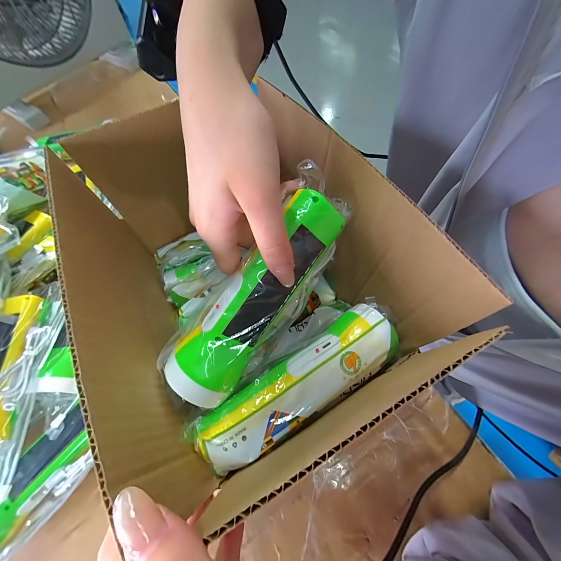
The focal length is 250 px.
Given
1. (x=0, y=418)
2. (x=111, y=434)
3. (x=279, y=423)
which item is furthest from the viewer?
(x=0, y=418)

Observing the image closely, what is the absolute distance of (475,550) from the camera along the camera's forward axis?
0.180 m

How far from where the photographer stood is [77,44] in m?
0.547

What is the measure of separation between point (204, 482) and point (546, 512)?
0.834ft

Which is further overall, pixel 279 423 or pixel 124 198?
pixel 124 198

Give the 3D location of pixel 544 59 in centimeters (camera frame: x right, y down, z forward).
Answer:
(13.3, -11.2, 12.4)

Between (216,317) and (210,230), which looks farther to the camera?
(216,317)

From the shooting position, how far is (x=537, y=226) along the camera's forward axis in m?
0.181

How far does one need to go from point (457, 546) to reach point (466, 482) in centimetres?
7.9

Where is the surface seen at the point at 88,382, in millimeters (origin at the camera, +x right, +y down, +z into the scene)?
(-87, 46, 111)

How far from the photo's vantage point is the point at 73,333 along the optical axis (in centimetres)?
11.9

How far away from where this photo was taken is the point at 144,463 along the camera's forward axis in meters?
0.116

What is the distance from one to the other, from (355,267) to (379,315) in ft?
0.171

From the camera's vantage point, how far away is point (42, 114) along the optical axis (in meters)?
0.535

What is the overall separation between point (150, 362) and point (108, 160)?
175 millimetres

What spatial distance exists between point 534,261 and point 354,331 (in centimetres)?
15.0

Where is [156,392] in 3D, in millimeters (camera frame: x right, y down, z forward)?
(-81, 73, 162)

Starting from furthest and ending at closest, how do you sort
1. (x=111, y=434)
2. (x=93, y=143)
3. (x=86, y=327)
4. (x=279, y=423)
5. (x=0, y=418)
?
(x=0, y=418) > (x=93, y=143) > (x=279, y=423) > (x=86, y=327) > (x=111, y=434)

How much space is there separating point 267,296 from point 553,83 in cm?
19.4

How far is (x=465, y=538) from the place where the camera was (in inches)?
7.40

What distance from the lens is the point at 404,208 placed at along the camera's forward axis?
6.06 inches

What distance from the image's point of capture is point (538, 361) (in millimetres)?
193

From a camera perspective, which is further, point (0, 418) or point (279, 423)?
point (0, 418)
